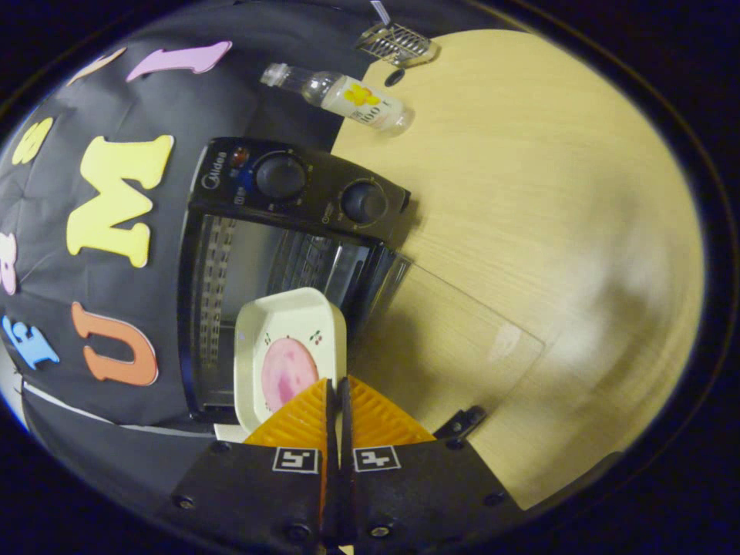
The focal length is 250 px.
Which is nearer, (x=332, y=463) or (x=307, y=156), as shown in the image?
(x=332, y=463)

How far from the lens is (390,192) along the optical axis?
0.658 ft

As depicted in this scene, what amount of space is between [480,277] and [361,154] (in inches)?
11.89

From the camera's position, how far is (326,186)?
166mm

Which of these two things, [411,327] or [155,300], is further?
[155,300]

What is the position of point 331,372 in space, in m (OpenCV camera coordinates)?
(-0.023, 0.068, 0.148)

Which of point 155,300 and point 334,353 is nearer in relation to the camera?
point 334,353

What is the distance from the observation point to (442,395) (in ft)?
0.617

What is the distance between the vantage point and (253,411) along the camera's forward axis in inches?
8.04

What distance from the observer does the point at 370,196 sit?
0.578 ft

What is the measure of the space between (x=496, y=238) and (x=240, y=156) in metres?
0.193

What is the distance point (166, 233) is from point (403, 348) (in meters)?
0.517

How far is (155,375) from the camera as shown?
1.497 feet

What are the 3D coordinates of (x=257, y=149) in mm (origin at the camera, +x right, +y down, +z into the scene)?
(-68, -95, 131)

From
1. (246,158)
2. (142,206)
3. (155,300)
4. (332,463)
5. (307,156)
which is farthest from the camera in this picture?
(155,300)

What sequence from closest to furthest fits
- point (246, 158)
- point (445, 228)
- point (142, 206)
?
point (246, 158) < point (445, 228) < point (142, 206)

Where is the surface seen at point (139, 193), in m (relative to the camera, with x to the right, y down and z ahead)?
(-0.473, -0.216, 0.330)

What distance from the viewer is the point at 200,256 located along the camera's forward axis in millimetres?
149

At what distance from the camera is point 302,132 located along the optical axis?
44.0 cm

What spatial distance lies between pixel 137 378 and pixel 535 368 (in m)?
0.858

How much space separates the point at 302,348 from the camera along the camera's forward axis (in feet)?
0.553

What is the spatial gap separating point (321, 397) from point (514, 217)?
190 mm

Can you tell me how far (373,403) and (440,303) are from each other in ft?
0.420
